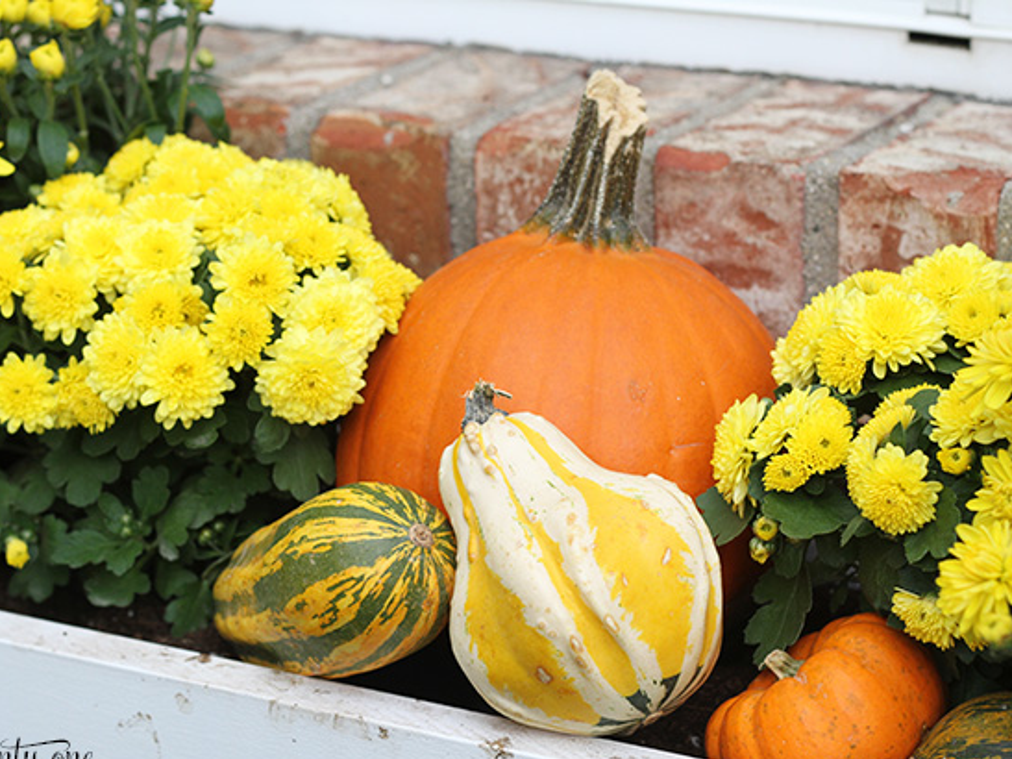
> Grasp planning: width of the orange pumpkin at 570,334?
20.7 cm
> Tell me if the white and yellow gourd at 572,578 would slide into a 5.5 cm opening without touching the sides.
no
